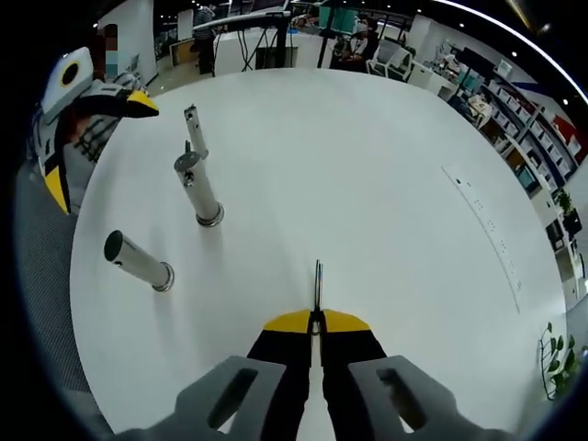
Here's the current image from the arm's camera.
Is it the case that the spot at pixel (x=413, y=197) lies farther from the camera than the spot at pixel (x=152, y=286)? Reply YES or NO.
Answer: YES.
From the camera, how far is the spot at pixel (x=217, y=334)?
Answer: 0.113 m.
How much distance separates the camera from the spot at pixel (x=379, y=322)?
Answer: 0.132 m.
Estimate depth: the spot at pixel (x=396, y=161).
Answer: 0.236 m.
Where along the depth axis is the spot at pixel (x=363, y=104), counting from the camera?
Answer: 0.321 m.
